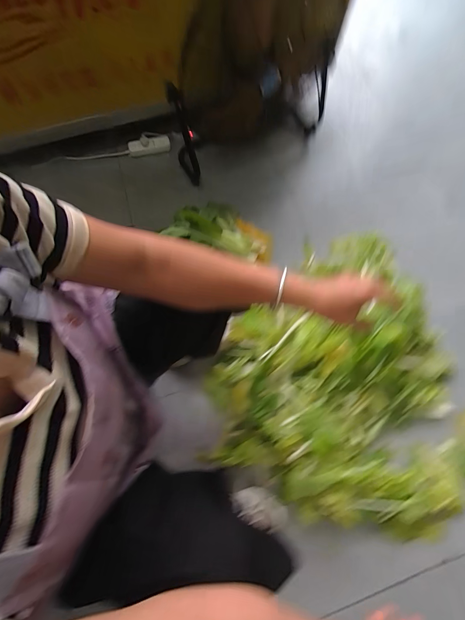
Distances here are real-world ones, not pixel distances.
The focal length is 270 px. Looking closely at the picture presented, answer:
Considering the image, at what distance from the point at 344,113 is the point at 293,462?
1.406 meters

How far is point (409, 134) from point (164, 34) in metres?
1.176

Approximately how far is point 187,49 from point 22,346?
0.913 meters

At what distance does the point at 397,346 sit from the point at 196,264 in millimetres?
654

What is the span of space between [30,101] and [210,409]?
1032 mm

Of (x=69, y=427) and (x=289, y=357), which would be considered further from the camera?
(x=289, y=357)

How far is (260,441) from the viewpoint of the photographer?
27.38 inches

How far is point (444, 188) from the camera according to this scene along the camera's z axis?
52.67 inches

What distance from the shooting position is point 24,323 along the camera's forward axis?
0.754 ft

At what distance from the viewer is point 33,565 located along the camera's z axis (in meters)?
0.186

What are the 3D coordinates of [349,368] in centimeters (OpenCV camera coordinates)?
(31.2, 15.8, 72.4)

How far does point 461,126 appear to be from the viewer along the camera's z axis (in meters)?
1.333

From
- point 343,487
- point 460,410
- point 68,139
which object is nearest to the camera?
point 343,487

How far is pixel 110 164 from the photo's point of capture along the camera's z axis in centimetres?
102.9

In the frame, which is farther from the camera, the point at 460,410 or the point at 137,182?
the point at 137,182

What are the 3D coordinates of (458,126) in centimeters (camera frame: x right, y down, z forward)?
(110.2, -89.3, 133.9)

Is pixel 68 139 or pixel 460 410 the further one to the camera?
pixel 68 139

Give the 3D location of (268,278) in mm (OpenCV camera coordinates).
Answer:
(43, -38, 333)

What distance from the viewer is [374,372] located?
2.406ft

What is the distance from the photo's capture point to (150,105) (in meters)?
0.937

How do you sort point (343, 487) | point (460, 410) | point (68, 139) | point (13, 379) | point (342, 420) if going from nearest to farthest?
point (13, 379)
point (343, 487)
point (342, 420)
point (460, 410)
point (68, 139)

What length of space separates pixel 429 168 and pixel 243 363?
1.344 meters

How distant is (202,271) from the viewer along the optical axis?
0.332 metres
